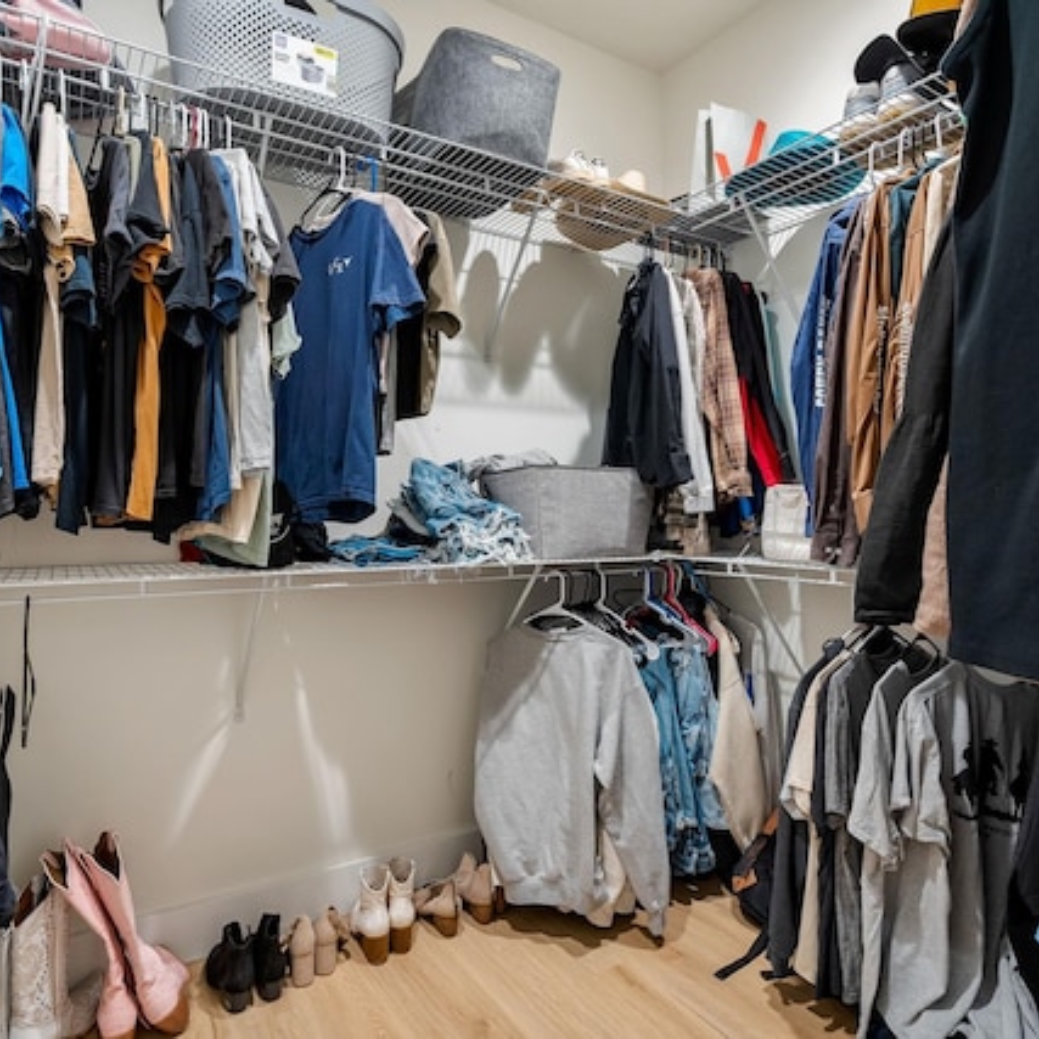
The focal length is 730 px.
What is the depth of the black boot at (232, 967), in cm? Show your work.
Opposite edges: (230, 921), (233, 1013)
Actual size: about 20.8 cm
Size in the image = sqrt((233 - 230)^2 + (1013 - 921)^2) = 92 px
Depth = focal length * actual size / size in the image = 730 * 20.8 / 92 = 165.0 cm
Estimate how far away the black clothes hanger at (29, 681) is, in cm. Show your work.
Opposite edges: (29, 594), (27, 747)
Actual size: about 32.7 cm
Size in the image = sqrt((29 - 27)^2 + (747 - 594)^2) = 153 px
Depth = focal length * actual size / size in the image = 730 * 32.7 / 153 = 156.0 cm
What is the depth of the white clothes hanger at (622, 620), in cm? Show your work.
Opposite edges: (596, 569), (656, 658)
Actual size: about 31.0 cm
Size in the image = sqrt((656 - 596)^2 + (658 - 569)^2) = 107 px
Depth = focal length * actual size / size in the image = 730 * 31.0 / 107 = 211.5 cm
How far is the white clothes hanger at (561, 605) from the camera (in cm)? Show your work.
Opposite edges: (522, 622), (588, 622)
Actual size: about 19.2 cm
Size in the image = 588 - 522 = 66 px
Depth = focal length * actual size / size in the image = 730 * 19.2 / 66 = 212.4 cm
